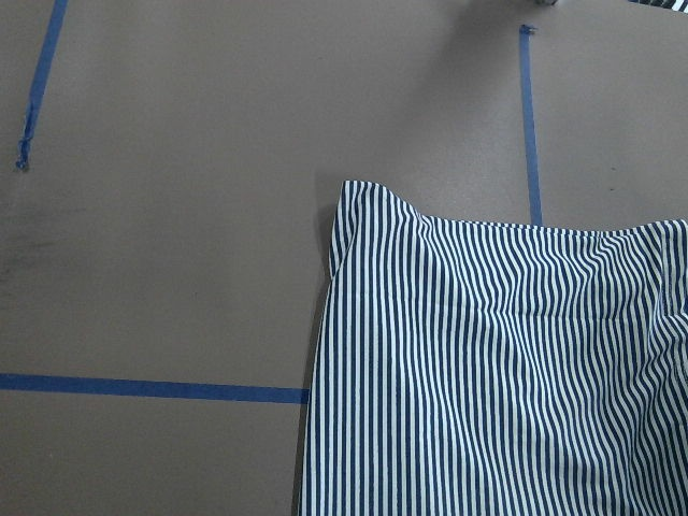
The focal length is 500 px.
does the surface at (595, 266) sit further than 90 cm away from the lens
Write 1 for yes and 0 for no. 0
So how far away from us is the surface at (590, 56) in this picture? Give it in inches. 18.7 in from the camera.
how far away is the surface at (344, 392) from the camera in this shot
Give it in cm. I'd estimate 34.8 cm.
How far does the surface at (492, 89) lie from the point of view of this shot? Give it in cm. The depth is 44.4 cm.
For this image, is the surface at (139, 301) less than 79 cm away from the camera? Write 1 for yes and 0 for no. 1
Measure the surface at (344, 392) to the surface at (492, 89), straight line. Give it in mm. Close to 293 mm.
